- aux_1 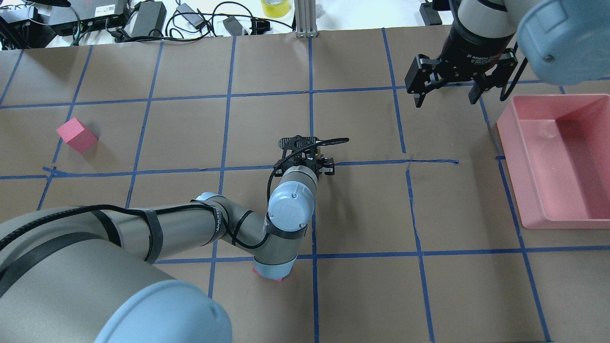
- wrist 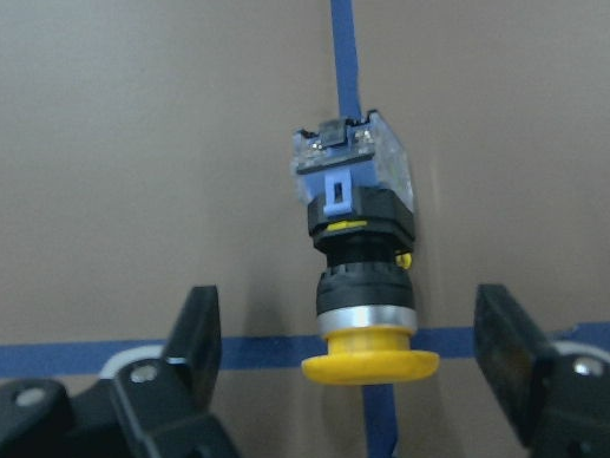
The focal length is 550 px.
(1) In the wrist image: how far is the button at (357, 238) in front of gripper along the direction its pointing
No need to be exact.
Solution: around 1 cm
